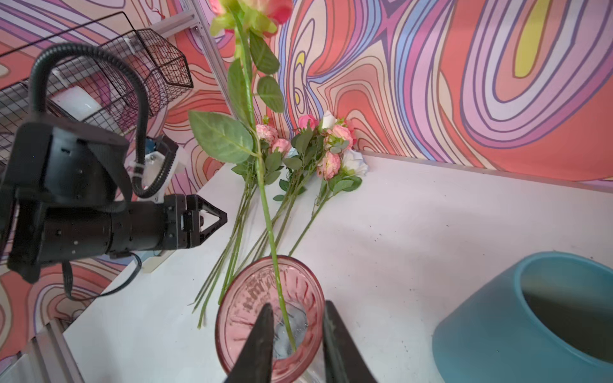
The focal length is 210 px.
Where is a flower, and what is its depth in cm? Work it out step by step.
Pixel: (329, 166)
Edges: (321, 177), (337, 154)
Size in pixels = sqrt((337 - 321)^2 + (177 - 154)^2) = 28 px
Physical size: about 6.7 cm
Depth = focal length * physical size / size in pixels = 210 * 6.7 / 28 = 50.2 cm
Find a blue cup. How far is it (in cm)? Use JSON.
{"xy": [531, 330], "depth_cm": 14.0}
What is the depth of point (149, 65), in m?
0.545
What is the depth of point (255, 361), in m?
0.062
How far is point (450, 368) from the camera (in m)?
0.253
